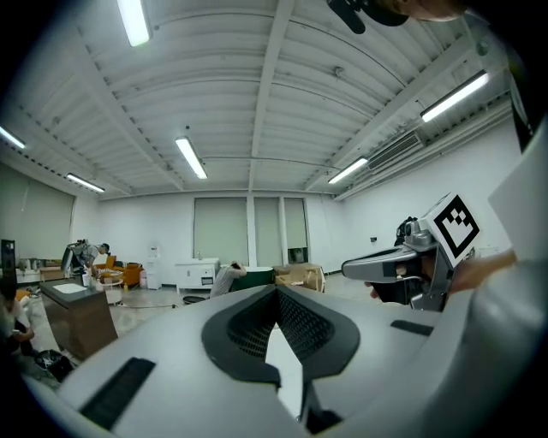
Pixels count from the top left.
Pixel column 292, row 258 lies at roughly 150.4 in from the camera.
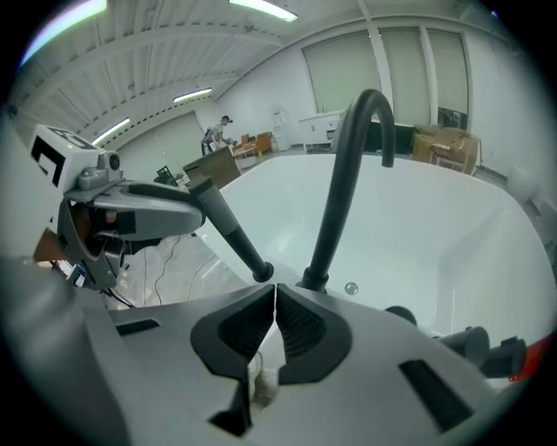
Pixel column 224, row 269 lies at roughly 39.3 in from the camera.
